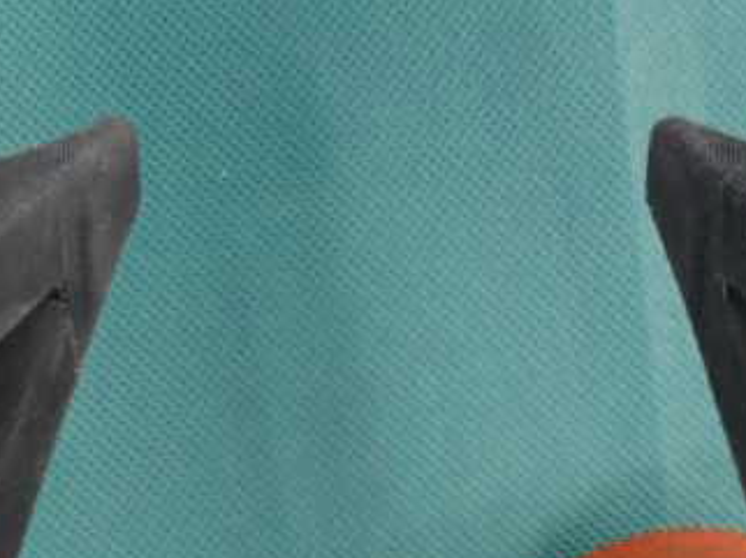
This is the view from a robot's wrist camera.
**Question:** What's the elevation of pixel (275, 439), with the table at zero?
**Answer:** It's 0.0 cm up.

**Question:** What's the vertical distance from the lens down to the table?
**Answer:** It's 21.5 cm up.

